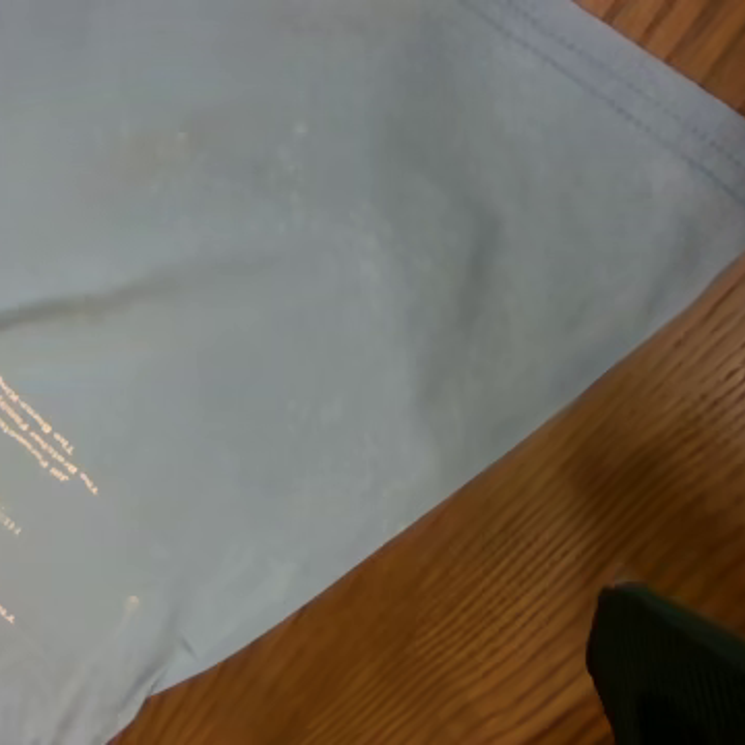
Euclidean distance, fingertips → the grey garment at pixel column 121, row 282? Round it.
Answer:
About 19 centimeters.
